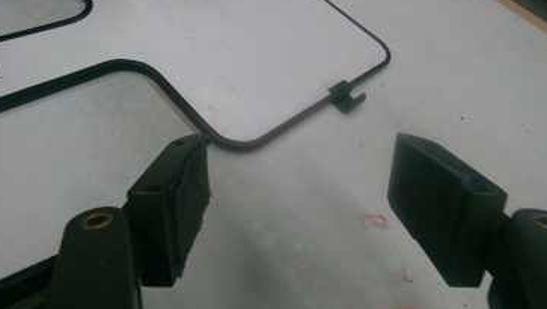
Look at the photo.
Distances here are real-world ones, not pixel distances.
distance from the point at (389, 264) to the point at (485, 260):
3.2 inches
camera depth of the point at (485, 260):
2.9 inches
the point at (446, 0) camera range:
12.9 inches
